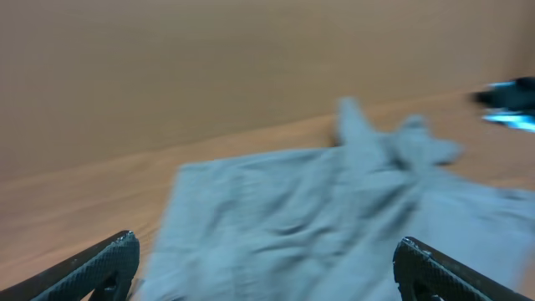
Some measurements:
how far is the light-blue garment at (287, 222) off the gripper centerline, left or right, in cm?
2.3 cm right
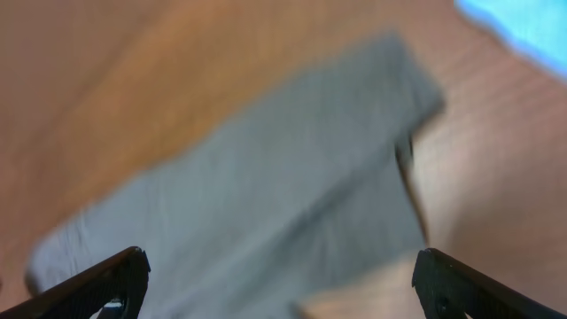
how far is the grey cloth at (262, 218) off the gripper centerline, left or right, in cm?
1.8 cm left
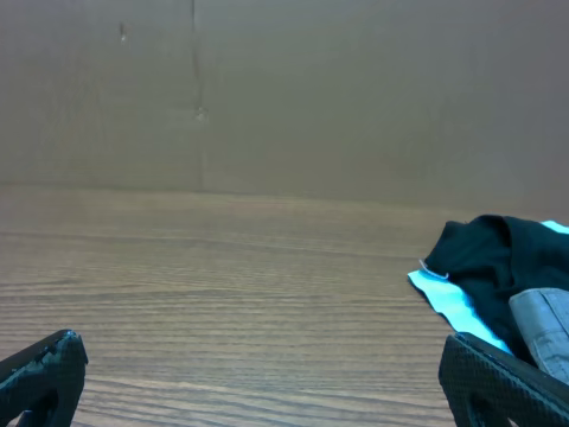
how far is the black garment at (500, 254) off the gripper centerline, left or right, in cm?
24.8 cm right
